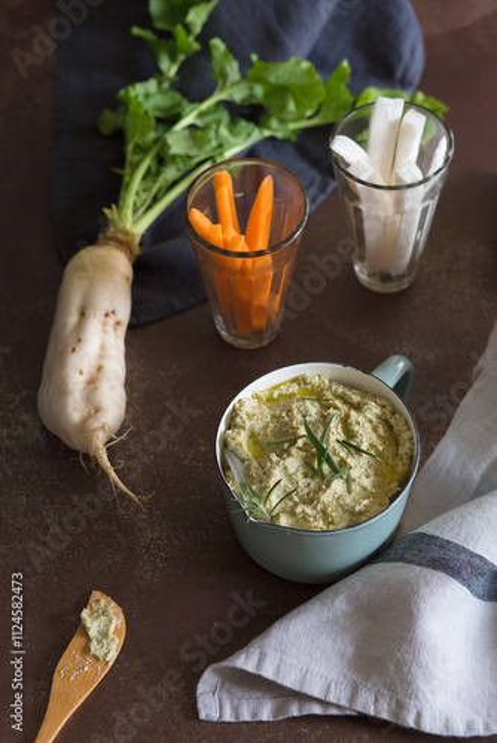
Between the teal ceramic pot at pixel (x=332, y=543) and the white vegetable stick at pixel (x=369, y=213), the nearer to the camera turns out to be the teal ceramic pot.
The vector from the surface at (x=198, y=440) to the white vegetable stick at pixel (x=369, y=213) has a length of 18.1 centimetres.
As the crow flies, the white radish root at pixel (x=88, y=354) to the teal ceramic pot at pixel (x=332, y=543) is 21.6 centimetres.
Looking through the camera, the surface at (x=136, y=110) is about 96.8 centimetres away.
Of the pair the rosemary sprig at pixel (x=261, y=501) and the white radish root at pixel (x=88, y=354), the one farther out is the white radish root.
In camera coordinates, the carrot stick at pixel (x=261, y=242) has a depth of 88.5 centimetres.
